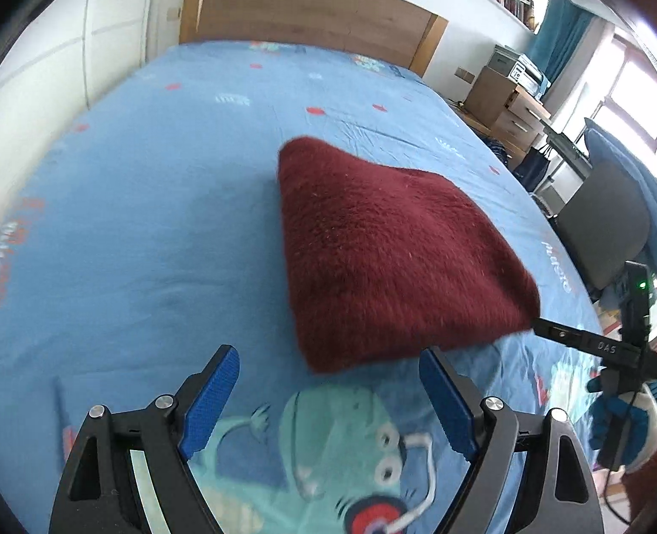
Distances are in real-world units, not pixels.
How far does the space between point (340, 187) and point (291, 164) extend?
0.092m

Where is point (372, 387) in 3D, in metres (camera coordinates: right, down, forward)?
(0.041, 0.113, 0.227)

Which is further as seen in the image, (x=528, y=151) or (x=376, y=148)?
(x=528, y=151)

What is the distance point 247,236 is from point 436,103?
1.219 meters

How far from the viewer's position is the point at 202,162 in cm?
36.2

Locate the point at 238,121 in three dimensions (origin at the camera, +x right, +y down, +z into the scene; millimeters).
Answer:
(-182, -297, 452)

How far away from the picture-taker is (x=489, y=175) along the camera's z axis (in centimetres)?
66.6

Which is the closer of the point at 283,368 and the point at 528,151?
the point at 283,368

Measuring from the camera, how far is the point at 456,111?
132.8cm

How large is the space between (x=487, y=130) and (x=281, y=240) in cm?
183.2

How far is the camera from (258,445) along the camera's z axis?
0.175 metres

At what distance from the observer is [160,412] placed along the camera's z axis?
62mm

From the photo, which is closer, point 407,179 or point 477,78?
point 407,179

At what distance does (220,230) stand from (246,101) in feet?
1.359

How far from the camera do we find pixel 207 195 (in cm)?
32.6

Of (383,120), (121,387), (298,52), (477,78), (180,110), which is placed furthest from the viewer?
(477,78)

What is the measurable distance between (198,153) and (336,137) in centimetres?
26.9

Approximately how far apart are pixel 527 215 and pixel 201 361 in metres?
0.835

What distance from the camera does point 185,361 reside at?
21.1 cm

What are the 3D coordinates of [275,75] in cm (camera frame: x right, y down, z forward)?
(-17.3, -62.8, 68.4)

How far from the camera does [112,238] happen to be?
25.5cm

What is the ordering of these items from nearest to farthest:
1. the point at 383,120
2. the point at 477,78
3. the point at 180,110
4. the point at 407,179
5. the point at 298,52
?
1. the point at 407,179
2. the point at 180,110
3. the point at 383,120
4. the point at 298,52
5. the point at 477,78

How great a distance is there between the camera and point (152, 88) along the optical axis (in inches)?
20.31
